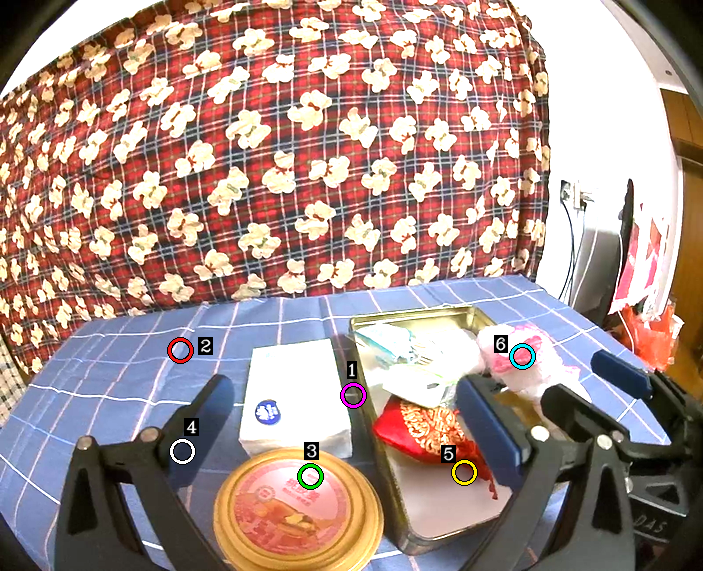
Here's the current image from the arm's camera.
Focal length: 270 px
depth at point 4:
2.5 inches.
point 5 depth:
7.1 inches.
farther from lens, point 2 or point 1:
Point 2.
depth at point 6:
7.0 inches.
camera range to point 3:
6.1 inches.
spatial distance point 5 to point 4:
8.6 inches.
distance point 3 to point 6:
7.2 inches.
